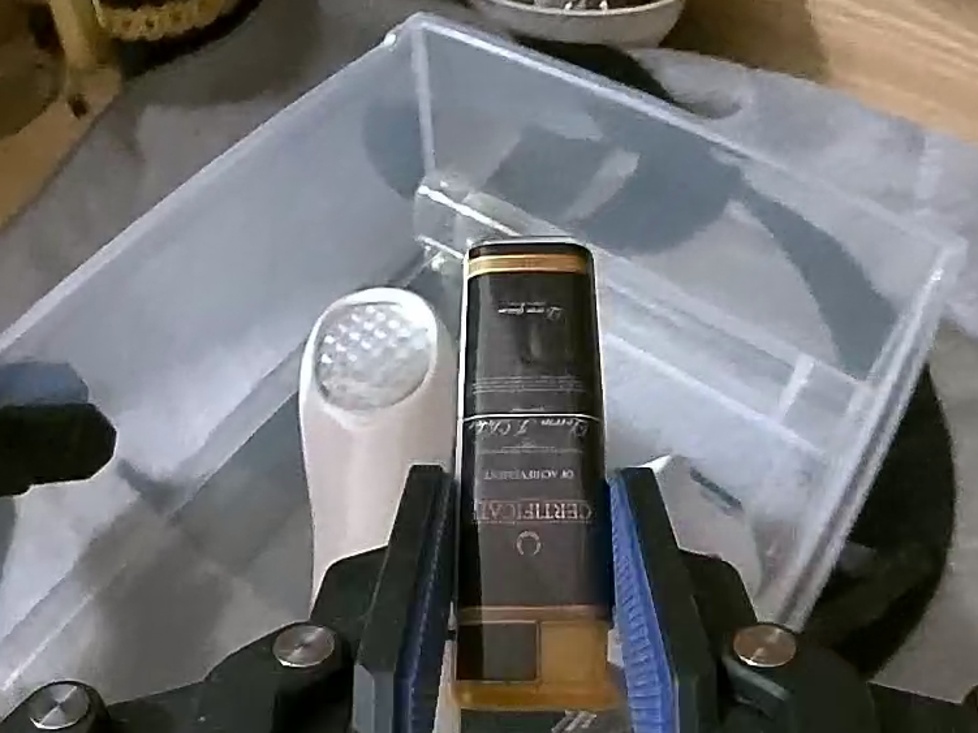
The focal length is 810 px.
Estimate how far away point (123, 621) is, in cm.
17.9
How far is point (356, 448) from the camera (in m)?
0.175
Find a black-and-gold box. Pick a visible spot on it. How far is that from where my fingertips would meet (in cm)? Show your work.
Where the fingertips would meet: at (532, 524), depth ≈ 12.9 cm
Black-and-gold box: at (529, 453), depth ≈ 11.7 cm
Ahead = object depth - fingertip depth = 11.7 - 12.9 = -1.2 cm
Right of the fingertips ≈ -0.1 cm
Down from the fingertips ≈ -1.4 cm
Distance = √(ahead² + right² + down²) = √((-1.2)² + (-0.1)² + (-1.4)²) = 1.8 cm
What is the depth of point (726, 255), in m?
0.210
